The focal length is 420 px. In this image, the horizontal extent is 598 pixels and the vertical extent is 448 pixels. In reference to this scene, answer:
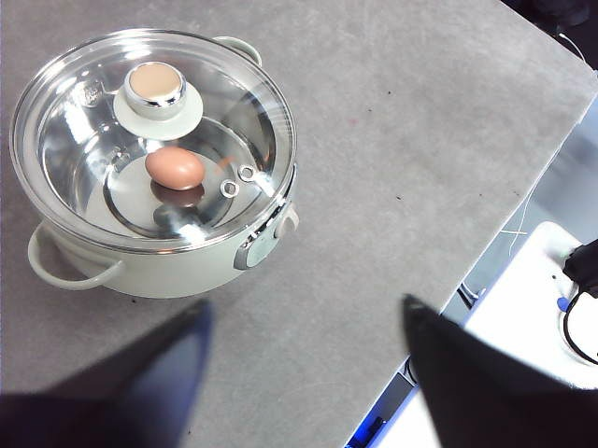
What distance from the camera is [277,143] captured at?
0.43 m

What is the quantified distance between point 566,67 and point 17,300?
0.89m

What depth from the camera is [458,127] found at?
640 millimetres

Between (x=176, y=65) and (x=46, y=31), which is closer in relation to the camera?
(x=176, y=65)

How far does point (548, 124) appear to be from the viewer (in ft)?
2.23

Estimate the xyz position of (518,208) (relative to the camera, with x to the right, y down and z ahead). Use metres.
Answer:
(0.315, -0.024, 0.634)

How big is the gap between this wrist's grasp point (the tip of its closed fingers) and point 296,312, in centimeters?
34.6

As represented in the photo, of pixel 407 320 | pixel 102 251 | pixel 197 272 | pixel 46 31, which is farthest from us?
pixel 46 31

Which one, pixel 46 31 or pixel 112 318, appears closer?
pixel 112 318

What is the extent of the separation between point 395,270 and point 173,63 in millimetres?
340

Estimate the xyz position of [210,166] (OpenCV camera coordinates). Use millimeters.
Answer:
(-114, -70, 508)

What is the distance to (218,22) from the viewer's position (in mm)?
639

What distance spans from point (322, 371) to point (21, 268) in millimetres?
328

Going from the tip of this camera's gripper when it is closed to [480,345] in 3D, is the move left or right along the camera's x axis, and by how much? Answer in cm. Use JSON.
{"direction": "right", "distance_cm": 4.0}

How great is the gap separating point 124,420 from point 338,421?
1.280ft

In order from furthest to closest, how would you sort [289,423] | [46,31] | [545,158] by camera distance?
[545,158], [46,31], [289,423]

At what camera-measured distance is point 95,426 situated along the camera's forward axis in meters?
0.07

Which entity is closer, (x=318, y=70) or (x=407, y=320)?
(x=407, y=320)

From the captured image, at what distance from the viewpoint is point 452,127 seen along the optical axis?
2.094 ft

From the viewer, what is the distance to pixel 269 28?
25.77 inches

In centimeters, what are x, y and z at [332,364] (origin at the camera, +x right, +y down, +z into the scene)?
(2.8, 15.0, 45.4)

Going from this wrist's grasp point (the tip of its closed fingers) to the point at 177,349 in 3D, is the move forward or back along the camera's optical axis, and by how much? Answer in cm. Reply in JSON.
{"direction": "back", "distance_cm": 3.0}

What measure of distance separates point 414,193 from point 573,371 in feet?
0.98

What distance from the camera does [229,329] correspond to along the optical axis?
450 mm

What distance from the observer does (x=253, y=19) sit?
658mm

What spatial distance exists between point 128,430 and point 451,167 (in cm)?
58.7

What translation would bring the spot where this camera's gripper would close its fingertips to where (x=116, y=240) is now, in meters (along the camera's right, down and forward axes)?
(-0.148, -0.015, 0.200)
